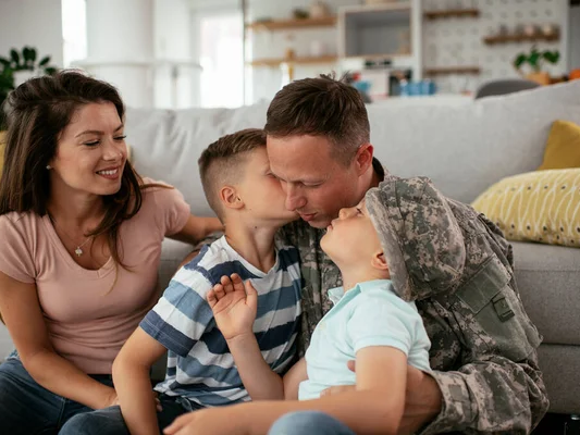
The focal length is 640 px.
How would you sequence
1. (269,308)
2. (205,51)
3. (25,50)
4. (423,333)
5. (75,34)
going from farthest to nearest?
(205,51), (75,34), (25,50), (269,308), (423,333)

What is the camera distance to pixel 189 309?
3.83 feet

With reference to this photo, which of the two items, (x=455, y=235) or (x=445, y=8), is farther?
(x=445, y=8)

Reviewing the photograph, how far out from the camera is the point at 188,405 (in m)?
1.27

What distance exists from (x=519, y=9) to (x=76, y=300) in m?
7.41

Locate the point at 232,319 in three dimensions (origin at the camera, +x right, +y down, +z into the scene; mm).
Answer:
(-104, 184, 1159)

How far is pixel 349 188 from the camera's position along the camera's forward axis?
1239mm

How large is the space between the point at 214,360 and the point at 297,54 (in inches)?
306

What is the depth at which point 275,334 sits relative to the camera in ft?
4.17

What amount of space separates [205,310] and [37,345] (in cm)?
46

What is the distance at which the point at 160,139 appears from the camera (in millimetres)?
2458

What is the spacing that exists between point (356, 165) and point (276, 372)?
1.45 ft

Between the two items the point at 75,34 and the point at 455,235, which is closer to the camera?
the point at 455,235

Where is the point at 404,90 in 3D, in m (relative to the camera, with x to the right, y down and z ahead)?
(1.12, -1.24, 6.27)

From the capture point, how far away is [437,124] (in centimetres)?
227

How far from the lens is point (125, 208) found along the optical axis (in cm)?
152

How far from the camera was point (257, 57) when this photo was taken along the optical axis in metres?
8.81

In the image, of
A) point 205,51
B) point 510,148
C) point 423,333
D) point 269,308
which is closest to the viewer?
point 423,333

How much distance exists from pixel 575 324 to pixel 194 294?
96cm

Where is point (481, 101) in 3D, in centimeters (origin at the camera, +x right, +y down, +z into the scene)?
(69, -42, 232)

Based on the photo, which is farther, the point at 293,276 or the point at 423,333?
the point at 293,276

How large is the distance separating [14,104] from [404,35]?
694 cm

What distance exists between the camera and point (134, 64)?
17.2ft
